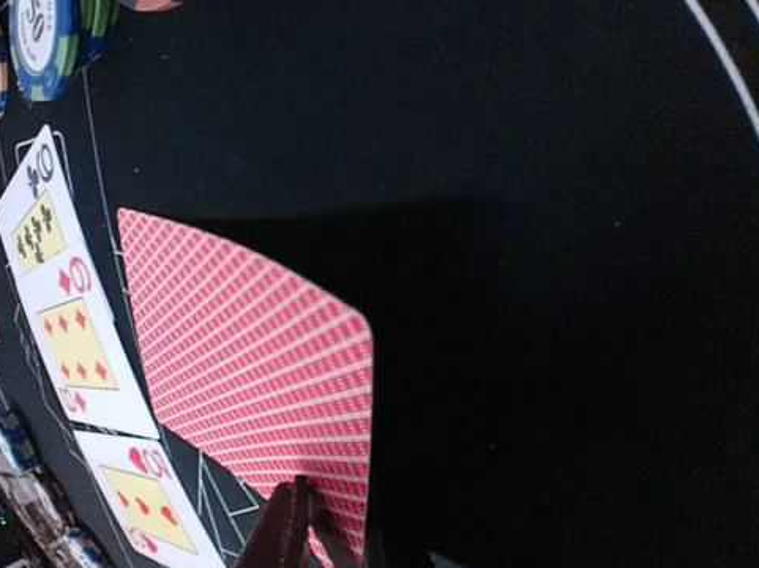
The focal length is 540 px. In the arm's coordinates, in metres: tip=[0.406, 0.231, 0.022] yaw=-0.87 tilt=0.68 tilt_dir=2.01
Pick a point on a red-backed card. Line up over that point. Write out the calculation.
Red-backed card: at (257, 362)
Where the gripper would land: (351, 487)
Gap right in the image: about -0.018 m
Gap up in the image: about 0.025 m
Image right, in the arm's axes = (cos(yaw), sin(yaw)) = (cos(-0.87), sin(-0.87)) = (0.645, -0.764)
Image up, in the arm's axes = (-sin(yaw), cos(yaw)) = (0.764, 0.645)
Move = gap right * image right + gap up * image up = -0.018 * (0.645, -0.764) + 0.025 * (0.764, 0.645) = (0.007, 0.030) m
Goal = tip + move = (0.406, 0.231) + (0.007, 0.030) = (0.413, 0.261) m
Distance to move = sqrt(0.007^2 + 0.030^2) = 0.031 m
Lined up to begin with (within 0.02 m)? 0.031 >= 0.02, so no
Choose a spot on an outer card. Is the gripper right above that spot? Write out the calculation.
Outer card: at (60, 294)
Where the gripper would land: (351, 487)
Gap right in the image: about -0.121 m
Gap up in the image: about 0.008 m
Image right, in the arm's axes = (cos(yaw), sin(yaw)) = (cos(-0.87), sin(-0.87)) = (0.645, -0.764)
Image up, in the arm's axes = (-sin(yaw), cos(yaw)) = (0.764, 0.645)
Move = gap right * image right + gap up * image up = -0.121 * (0.645, -0.764) + 0.008 * (0.764, 0.645) = (-0.072, 0.098) m
Goal = tip + move = (0.406, 0.231) + (-0.072, 0.098) = (0.334, 0.329) m
Distance to move = sqrt((-0.072)^2 + 0.098^2) = 0.122 m
Lined up (within 0.02 m)? 0.122 >= 0.02, so no
